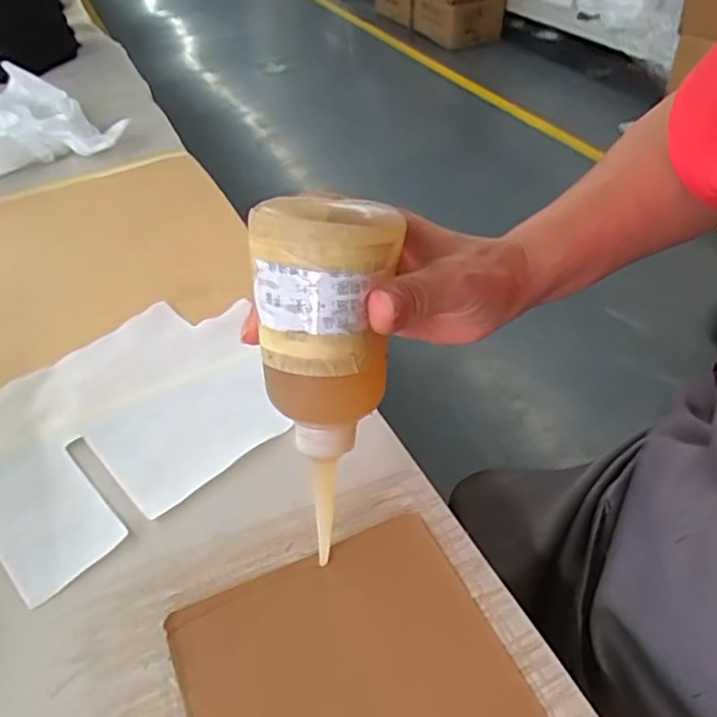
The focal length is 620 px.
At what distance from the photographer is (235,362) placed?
438 millimetres

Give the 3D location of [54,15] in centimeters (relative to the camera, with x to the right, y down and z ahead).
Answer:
(-43.5, -48.6, 92.6)

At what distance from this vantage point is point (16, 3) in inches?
34.21

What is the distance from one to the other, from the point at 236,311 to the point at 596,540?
29.9 centimetres

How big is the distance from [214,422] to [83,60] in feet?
2.522

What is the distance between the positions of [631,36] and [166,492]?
8.269ft

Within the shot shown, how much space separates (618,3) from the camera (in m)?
2.349

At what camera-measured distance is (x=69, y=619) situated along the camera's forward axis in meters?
0.306

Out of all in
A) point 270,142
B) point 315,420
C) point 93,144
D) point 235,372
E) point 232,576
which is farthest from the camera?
point 270,142

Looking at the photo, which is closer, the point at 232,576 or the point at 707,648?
the point at 707,648

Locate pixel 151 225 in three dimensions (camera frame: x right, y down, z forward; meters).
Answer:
(-0.179, -0.113, 0.544)

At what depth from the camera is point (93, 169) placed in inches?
26.65

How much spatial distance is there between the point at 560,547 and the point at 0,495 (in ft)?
1.173

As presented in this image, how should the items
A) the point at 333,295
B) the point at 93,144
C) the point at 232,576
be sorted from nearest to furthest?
the point at 333,295 → the point at 232,576 → the point at 93,144

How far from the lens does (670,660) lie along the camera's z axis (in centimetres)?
27.5

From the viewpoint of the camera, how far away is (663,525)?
0.300m

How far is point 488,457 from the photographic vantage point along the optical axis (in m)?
1.325

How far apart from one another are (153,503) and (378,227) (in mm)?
215

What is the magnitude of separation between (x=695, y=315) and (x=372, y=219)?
4.989ft

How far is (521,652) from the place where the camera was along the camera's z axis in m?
0.277

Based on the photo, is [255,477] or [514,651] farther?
[255,477]

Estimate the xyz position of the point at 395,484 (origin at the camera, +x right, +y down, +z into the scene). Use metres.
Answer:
(0.021, 0.073, 0.353)

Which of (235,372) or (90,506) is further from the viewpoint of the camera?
(235,372)
